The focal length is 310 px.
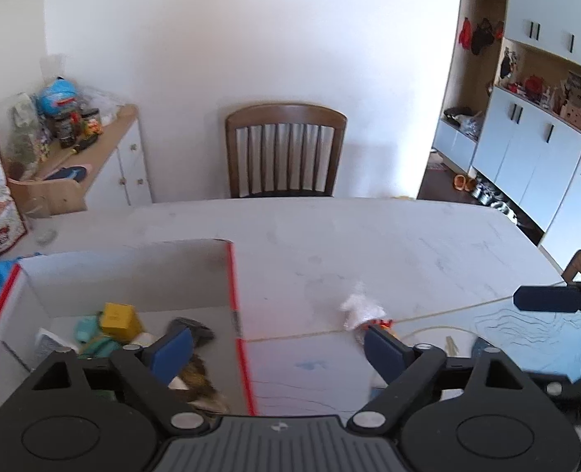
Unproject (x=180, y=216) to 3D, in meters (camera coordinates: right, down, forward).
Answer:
(-0.195, -0.036, 0.531)

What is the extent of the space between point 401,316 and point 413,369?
346 mm

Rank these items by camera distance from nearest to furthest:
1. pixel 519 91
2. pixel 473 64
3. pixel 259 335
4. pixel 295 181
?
pixel 259 335 < pixel 295 181 < pixel 519 91 < pixel 473 64

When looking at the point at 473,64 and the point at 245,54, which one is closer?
the point at 245,54

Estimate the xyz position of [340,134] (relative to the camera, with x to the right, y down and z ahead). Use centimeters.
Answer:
(18.8, -38.1, 111.2)

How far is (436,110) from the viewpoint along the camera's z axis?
124.0cm

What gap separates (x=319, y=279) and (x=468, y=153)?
8.825ft

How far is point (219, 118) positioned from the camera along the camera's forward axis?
108.8 cm

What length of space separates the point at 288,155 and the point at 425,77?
2.309ft

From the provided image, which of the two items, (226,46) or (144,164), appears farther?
(144,164)

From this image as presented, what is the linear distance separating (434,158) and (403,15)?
6.648 feet

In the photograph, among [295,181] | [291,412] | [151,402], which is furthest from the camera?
[295,181]

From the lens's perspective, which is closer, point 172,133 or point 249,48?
point 249,48

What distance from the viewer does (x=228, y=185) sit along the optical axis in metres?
1.272

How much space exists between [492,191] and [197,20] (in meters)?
2.486

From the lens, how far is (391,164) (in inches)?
54.33

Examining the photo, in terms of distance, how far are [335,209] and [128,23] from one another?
0.952 meters

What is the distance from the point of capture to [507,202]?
211.3 centimetres

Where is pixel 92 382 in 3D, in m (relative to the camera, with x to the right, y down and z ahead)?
(-0.060, 0.043, 0.072)

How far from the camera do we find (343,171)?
4.440ft

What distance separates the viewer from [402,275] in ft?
1.501

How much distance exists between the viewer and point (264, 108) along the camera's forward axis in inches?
40.30

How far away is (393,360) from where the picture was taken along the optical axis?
0.335 ft
